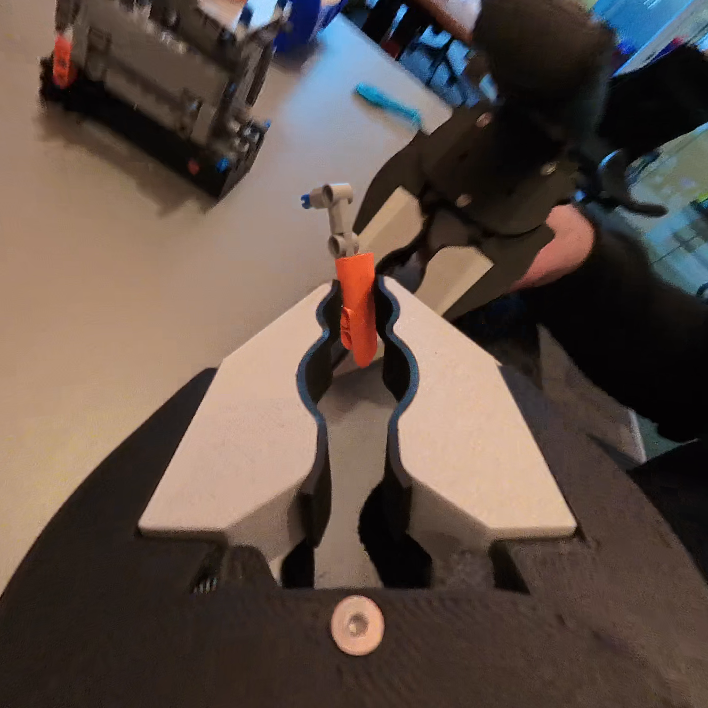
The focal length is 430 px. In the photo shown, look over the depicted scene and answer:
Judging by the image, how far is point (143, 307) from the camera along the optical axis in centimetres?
20.3

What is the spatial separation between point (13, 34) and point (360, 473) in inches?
12.50

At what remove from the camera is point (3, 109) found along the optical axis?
0.214 meters

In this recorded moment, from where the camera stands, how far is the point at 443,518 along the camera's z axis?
0.068 meters

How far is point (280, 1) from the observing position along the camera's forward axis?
8.63 inches

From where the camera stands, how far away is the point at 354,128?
0.411 metres

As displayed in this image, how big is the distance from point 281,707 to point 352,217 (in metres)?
0.326

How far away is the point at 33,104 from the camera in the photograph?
0.736 ft

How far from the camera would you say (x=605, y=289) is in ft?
1.092

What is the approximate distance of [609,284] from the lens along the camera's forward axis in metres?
0.330

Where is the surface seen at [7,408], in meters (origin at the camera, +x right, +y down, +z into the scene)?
(-0.123, 0.018, 0.157)

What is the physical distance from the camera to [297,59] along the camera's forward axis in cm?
42.0

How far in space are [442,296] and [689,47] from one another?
189.5cm

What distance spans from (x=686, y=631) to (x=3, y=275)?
231 millimetres

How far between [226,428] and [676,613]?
2.80 inches

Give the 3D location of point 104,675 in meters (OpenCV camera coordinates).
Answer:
(-0.026, 0.033, 0.048)

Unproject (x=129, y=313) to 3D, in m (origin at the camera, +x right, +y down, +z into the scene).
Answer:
(-0.103, -0.020, 0.198)
